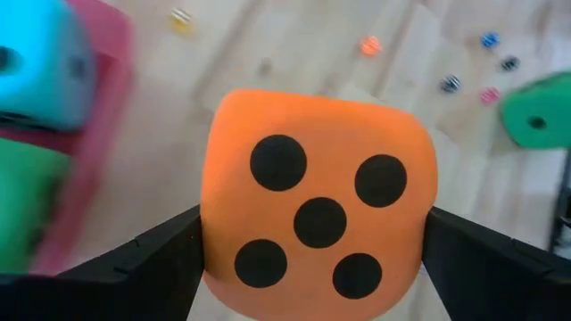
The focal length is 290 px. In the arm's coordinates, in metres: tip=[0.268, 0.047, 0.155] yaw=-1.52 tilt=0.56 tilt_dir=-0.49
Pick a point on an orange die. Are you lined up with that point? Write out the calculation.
Orange die: at (318, 196)
Where the gripper would land: (314, 213)
Error right in the image ≈ -0.007 m
Error up in the image ≈ 0.006 m
Image right, in the arm's axes = (cos(yaw), sin(yaw)) = (cos(-1.52), sin(-1.52)) = (0.051, -0.999)
Image up, in the arm's axes = (-sin(yaw), cos(yaw)) = (0.999, 0.051)
Move = error right × image right + error up × image up = -0.007 × (0.051, -0.999) + 0.006 × (0.999, 0.051) = (0.006, 0.007) m
Goal = tip + move = (0.268, 0.047) + (0.006, 0.007) = (0.274, 0.054) m
Length of the move = √(0.006² + 0.007²) = 0.009 m
Lined up (within 0.02 m)? 0.009 < 0.02, so yes
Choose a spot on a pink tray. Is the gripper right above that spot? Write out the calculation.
Pink tray: at (62, 143)
Where the gripper would land: (314, 213)
Error right in the image ≈ -0.141 m
Error up in the image ≈ 0.048 m
Image right, in the arm's axes = (cos(yaw), sin(yaw)) = (cos(-1.52), sin(-1.52)) = (0.051, -0.999)
Image up, in the arm's axes = (-sin(yaw), cos(yaw)) = (0.999, 0.051)
Move = error right × image right + error up × image up = -0.141 × (0.051, -0.999) + 0.048 × (0.999, 0.051) = (0.041, 0.143) m
Goal = tip + move = (0.268, 0.047) + (0.041, 0.143) = (0.309, 0.190) m
Length of the move = √(0.041² + 0.143²) = 0.149 m
Lined up (within 0.02 m)? 0.149 ≥ 0.02, so no
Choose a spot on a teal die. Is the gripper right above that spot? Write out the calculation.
Teal die: at (48, 77)
Where the gripper would land: (314, 213)
Error right in the image ≈ -0.128 m
Error up in the image ≈ 0.077 m
Image right, in the arm's axes = (cos(yaw), sin(yaw)) = (cos(-1.52), sin(-1.52)) = (0.051, -0.999)
Image up, in the arm's axes = (-sin(yaw), cos(yaw)) = (0.999, 0.051)
Move = error right × image right + error up × image up = -0.128 × (0.051, -0.999) + 0.077 × (0.999, 0.051) = (0.070, 0.132) m
Goal = tip + move = (0.268, 0.047) + (0.070, 0.132) = (0.338, 0.179) m
Length of the move = √(0.070² + 0.132²) = 0.149 m
Lined up (within 0.02 m)? 0.149 ≥ 0.02, so no
